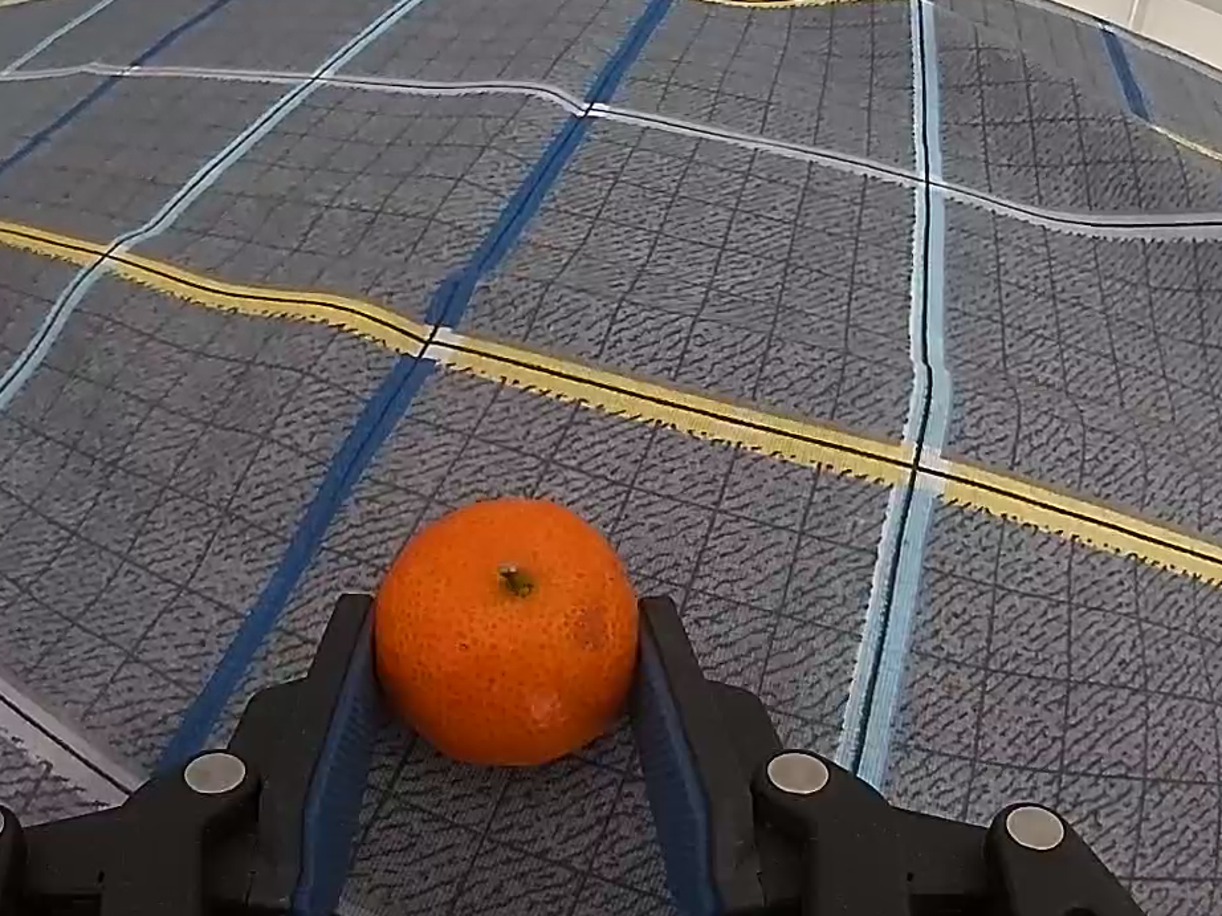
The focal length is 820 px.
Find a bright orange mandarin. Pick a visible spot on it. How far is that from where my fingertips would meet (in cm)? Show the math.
Where the fingertips would meet: at (507, 630), depth ≈ 12.9 cm
Bright orange mandarin: at (508, 651), depth ≈ 10.0 cm
Ahead = object depth - fingertip depth = 10.0 - 12.9 = -2.9 cm
Right of the fingertips ≈ 0.0 cm
Down from the fingertips ≈ -0.5 cm
Straight-line distance = √(ahead² + right² + down²) = √((-2.9)² + 0.0² + (-0.5)²) = 2.9 cm
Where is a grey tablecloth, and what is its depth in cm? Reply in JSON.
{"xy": [764, 251], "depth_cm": 18.9}
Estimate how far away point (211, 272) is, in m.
0.200
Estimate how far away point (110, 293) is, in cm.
19.9
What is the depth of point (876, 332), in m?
0.168
